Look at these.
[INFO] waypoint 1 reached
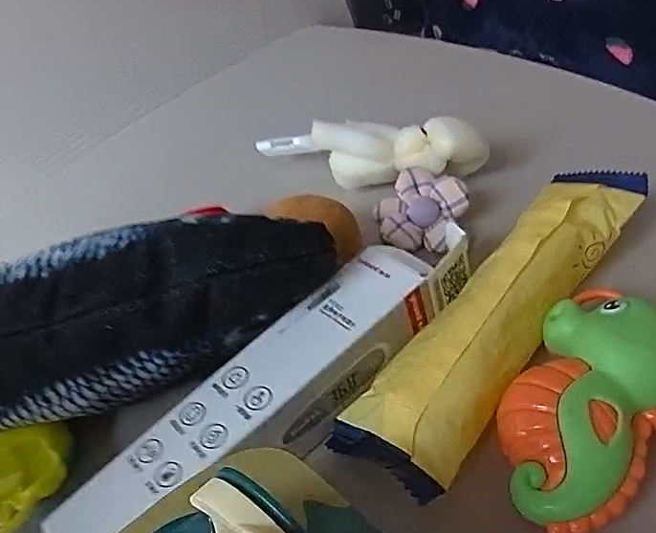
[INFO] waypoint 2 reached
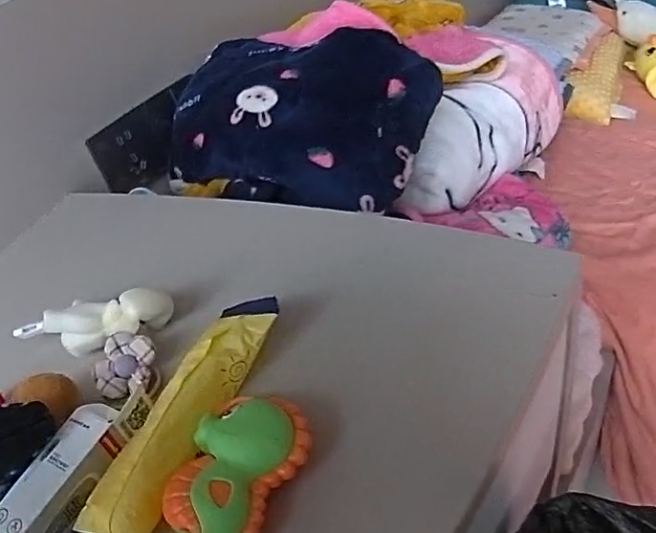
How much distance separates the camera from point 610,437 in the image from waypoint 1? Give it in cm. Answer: It's about 13.1 centimeters away.
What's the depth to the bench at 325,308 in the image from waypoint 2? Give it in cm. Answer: Approximately 31.5 centimeters.
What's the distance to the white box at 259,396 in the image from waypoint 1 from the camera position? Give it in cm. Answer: It's roughly 16.4 centimeters from the lens.
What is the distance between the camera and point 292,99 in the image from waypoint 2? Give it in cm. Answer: 53.4 centimeters from the camera.
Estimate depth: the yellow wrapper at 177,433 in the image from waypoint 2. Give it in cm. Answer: Its depth is about 23.6 centimeters.
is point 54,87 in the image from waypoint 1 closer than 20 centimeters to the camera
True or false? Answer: false
